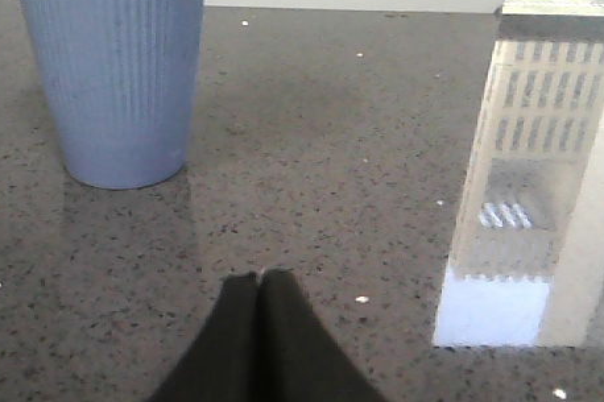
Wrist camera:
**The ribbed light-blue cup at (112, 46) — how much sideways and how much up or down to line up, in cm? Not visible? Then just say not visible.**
left: 5.7 cm, up: 1.9 cm

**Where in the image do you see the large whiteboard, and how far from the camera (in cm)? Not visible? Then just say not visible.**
not visible

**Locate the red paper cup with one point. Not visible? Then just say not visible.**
not visible

